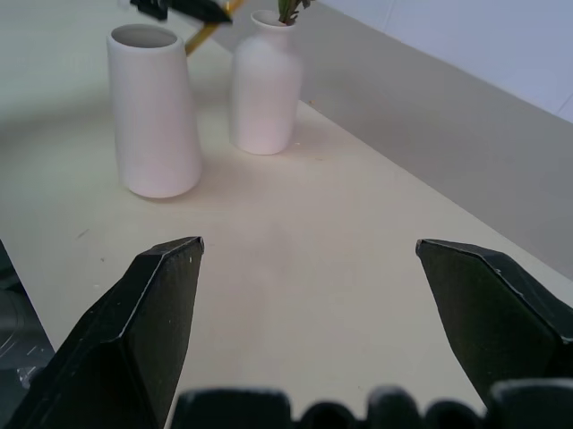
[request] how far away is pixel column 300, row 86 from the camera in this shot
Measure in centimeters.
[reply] Roughly 38.8 centimeters.
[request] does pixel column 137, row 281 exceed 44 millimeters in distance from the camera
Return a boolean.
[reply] true
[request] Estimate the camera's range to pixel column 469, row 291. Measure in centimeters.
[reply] Maybe 7.8 centimeters.
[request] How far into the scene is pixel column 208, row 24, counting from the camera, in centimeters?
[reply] 35.8 centimeters from the camera.
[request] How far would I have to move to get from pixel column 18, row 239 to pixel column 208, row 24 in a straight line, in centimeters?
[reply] ~26.9 centimeters
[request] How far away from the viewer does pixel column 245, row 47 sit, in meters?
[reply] Around 0.348 meters.
